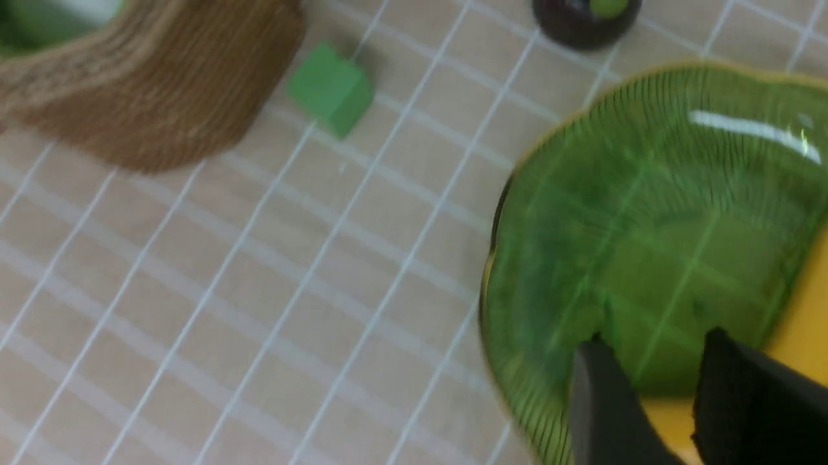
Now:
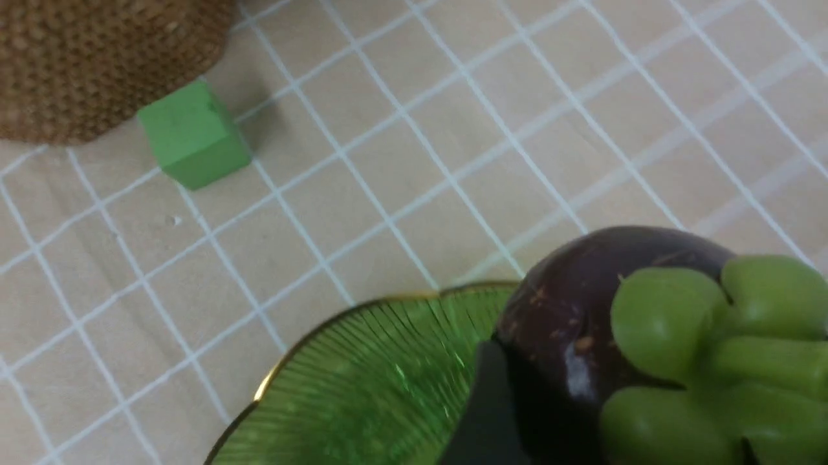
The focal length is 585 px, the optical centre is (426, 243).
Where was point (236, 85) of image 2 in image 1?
[328, 45]
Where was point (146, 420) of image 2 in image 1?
[401, 317]
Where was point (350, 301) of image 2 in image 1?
[509, 162]
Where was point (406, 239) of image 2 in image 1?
[525, 97]
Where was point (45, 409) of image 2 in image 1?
[320, 347]
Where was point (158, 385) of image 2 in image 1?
[396, 289]
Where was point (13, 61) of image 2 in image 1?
[195, 80]
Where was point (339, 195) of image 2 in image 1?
[456, 89]
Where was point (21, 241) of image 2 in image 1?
[226, 240]
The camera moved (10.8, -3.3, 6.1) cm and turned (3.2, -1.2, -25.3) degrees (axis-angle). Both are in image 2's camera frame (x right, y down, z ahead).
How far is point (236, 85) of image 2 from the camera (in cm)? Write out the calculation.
In image 1: (328, 45)
Lens distortion: small
Without the rotation = (328, 45) rotated by (-3.2, 1.2, 25.3) degrees = (427, 60)
Parallax in x = 427 - 236 = 191 px
Pixels from centre = 427 - 426 = 1 px
Depth = (focal length * move right - pixels from centre * move ahead) / parallax = (585 * 10.8 - 1 * 6.1) / 191 = (6318 - 6.1) / 191 = 6311.9 / 191 = 33.0 cm
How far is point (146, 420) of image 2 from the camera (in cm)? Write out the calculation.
In image 1: (401, 317)
Lens distortion: small
Without the rotation = (401, 317) rotated by (-3.2, 1.2, 25.3) degrees = (376, 334)
Parallax in x = 376 - 146 = 230 px
Pixels from centre = 376 - 426 = -50 px
Depth = (focal length * move right - pixels from centre * move ahead) / parallax = (585 * 10.8 - (-50) * 6.1) / 230 = (6318 - (-305)) / 230 = 6623 / 230 = 28.8 cm
